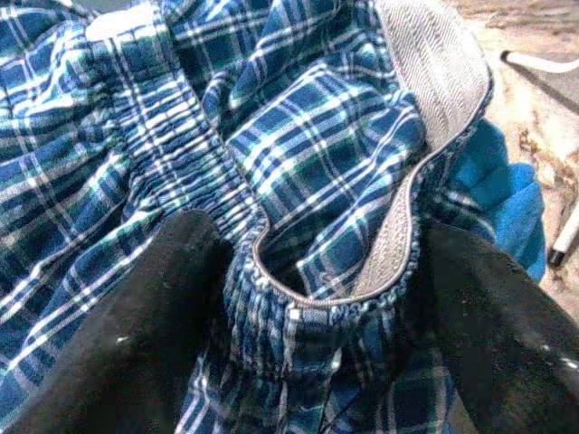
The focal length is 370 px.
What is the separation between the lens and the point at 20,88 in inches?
4.30

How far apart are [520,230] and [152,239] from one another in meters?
0.104

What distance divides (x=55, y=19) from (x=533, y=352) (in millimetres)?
159

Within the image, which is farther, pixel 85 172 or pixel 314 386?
pixel 85 172

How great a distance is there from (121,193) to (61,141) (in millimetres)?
21

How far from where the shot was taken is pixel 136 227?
0.313ft

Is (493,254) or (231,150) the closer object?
(493,254)

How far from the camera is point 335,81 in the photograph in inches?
4.30

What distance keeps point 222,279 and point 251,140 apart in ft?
0.139

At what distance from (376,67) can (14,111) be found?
0.357 ft

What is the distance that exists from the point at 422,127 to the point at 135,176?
8.1cm

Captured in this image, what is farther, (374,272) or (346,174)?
(346,174)

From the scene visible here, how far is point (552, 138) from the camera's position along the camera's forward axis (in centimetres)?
87.4

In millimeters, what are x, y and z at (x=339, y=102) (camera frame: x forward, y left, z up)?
(106, -14, 33)

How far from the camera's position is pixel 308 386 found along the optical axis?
3.02 inches

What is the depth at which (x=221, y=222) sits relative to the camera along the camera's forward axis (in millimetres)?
96

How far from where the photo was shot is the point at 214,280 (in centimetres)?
8.0

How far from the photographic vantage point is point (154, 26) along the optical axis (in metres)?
0.102

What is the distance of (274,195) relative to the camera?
9.7cm

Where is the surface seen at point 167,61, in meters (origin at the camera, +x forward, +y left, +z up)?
(0.104, 0.036, 0.044)

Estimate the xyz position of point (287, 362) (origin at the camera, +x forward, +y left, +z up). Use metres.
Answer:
(0.072, 0.001, -0.029)
